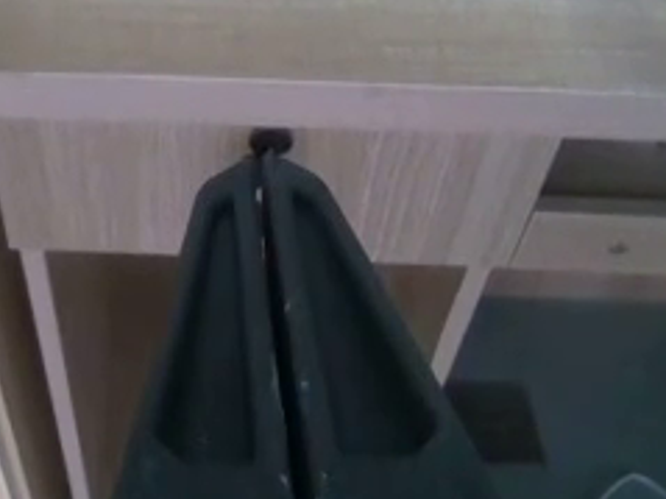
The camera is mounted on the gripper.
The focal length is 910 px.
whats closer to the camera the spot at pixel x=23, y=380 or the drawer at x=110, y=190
That's the drawer at x=110, y=190.
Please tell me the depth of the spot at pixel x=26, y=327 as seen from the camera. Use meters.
Around 0.663 m.
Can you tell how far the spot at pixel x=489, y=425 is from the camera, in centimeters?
Estimated at 120.0 cm.
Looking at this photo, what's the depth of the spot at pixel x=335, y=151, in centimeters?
The depth is 49.0 cm.
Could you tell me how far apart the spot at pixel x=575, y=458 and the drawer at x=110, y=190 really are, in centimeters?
I get 86.0 cm.
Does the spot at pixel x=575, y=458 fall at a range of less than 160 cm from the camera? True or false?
True
